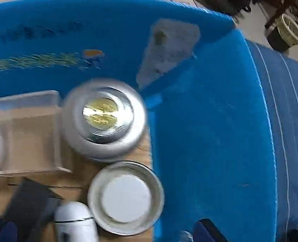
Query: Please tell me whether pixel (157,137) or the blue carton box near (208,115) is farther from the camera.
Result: I'd go with pixel (157,137).
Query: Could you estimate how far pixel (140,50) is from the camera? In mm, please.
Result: I'd estimate 180 millimetres.
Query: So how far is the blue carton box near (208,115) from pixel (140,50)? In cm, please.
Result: roughly 8 centimetres
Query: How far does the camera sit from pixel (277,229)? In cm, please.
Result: Roughly 24 centimetres.
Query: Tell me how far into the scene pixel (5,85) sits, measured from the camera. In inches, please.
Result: Maybe 7 inches.
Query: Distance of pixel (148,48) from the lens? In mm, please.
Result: Approximately 178 millimetres.
